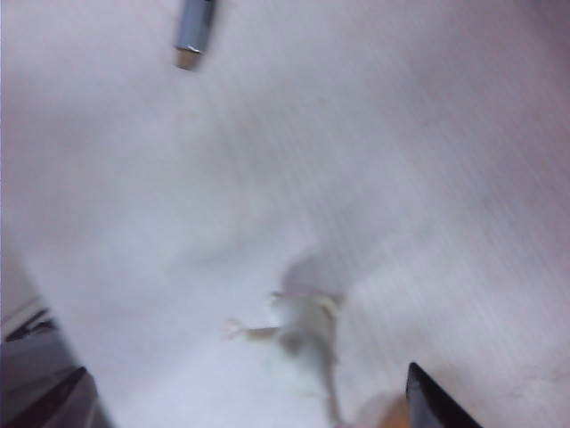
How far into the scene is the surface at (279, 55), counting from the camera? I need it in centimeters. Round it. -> 16 cm
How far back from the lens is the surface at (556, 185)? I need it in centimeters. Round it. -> 15 cm
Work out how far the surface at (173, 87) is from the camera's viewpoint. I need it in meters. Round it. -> 0.17 m
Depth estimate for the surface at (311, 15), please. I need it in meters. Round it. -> 0.16 m
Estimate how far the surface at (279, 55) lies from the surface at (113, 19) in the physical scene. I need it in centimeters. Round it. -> 7 cm
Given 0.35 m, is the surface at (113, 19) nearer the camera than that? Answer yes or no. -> yes
